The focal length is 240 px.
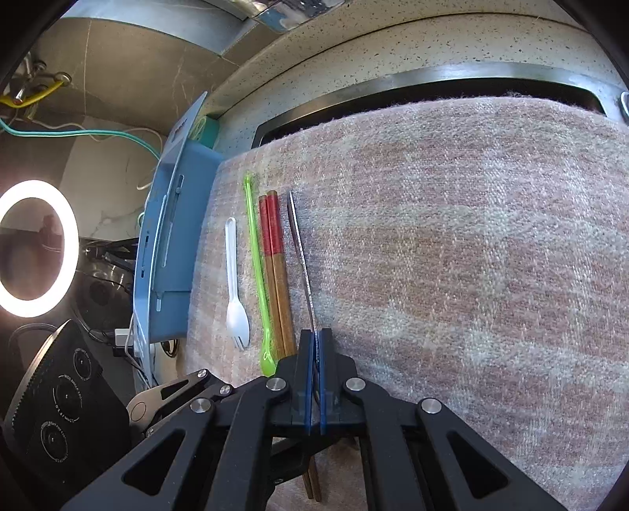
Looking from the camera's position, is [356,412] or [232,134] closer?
[356,412]

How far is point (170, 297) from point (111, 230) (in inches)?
14.93

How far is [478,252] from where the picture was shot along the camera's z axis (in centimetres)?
7.8

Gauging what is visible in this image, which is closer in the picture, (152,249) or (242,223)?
(242,223)

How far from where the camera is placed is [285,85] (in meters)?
0.241

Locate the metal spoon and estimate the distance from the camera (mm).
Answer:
(300, 251), 141 mm

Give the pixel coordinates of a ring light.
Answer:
(35, 247)

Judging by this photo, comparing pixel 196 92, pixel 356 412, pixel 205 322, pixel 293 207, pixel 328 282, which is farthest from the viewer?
pixel 196 92

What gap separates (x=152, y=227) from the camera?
0.340 m

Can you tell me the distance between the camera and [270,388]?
77 mm

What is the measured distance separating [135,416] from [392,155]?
0.218 metres

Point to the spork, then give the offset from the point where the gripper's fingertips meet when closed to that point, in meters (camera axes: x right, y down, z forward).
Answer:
(237,319), offset (-0.061, -0.002, 0.046)

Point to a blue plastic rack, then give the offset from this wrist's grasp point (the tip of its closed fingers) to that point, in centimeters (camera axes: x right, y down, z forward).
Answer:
[169,244], offset (-16.4, -6.9, 10.4)

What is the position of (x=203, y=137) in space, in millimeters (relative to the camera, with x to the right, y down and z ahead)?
(-199, -239, 345)

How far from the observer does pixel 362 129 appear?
0.387 ft

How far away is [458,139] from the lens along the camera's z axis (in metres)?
0.083

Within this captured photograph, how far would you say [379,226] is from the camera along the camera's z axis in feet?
0.359

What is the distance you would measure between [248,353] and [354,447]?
0.102m

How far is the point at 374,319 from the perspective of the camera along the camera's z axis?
107mm

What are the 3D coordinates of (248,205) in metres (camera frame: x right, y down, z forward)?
(-0.053, -0.053, 0.181)

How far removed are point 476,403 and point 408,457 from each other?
46mm
